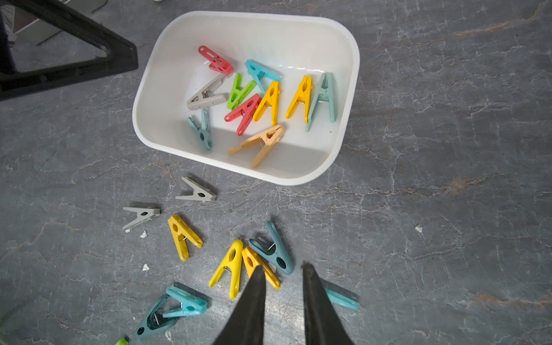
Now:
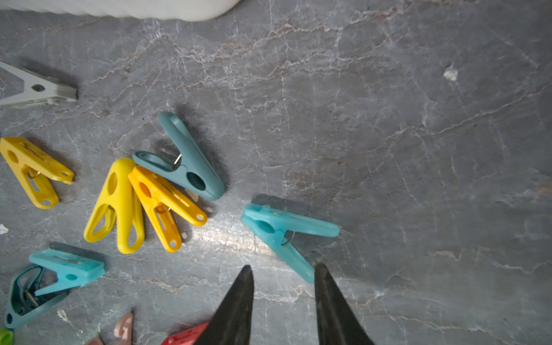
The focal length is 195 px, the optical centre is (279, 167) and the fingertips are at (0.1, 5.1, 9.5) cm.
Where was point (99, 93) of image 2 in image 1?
[229, 199]
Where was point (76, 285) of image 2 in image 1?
[192, 314]
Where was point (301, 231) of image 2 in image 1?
[335, 302]
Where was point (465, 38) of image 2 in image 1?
[425, 213]
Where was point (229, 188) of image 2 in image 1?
[295, 268]
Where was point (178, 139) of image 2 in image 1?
[275, 238]
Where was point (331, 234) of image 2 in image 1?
[353, 308]
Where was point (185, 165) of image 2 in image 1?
[277, 252]
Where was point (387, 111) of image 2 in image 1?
[386, 241]
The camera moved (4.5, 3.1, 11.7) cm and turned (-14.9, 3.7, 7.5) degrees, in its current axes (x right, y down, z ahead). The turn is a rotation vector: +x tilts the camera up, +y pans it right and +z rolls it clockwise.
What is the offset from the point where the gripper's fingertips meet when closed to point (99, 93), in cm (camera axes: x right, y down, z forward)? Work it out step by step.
Same point in image 1: (229, 199)
Lens distortion: small
Corrected for the turn = (229, 199) rotated by (14.9, -3.7, -7.5) degrees = (217, 155)
Disparity in x = 217 − 99 = 118 px
Pixels from centre = 217 − 279 = -62 px
Depth = (focal length × move right − pixels from centre × move ahead) / disparity = (195 × 4.5 − (-62) × 11.7) / 118 = (877.5 − (-725.4)) / 118 = 1602.9 / 118 = 13.6 cm
Right of the camera ≈ -12.6 cm
Down from the camera ≈ -4.9 cm
Offset = (right, down, depth) − fingertips = (-12.6, -4.9, 13.6) − (0.1, 5.1, 9.5) = (-12.7, -10.0, 4.1) cm
Between the fingers? no
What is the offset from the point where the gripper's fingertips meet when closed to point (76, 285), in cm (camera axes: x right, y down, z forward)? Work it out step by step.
Same point in image 1: (192, 314)
Lens distortion: small
Corrected for the turn = (192, 314) rotated by (14.9, -3.7, -7.5) degrees = (205, 258)
Disparity in x = 205 − 76 = 129 px
Pixels from centre = 205 − 279 = -74 px
Depth = (focal length × move right − pixels from centre × move ahead) / disparity = (195 × 4.5 − (-74) × 11.7) / 129 = (877.5 − (-865.8)) / 129 = 1743.3 / 129 = 13.5 cm
Right of the camera ≈ -14.1 cm
Down from the camera ≈ 7.6 cm
Offset = (right, down, depth) − fingertips = (-14.1, 7.6, 13.5) − (0.1, 5.1, 9.5) = (-14.2, 2.5, 4.0) cm
Between the fingers? no
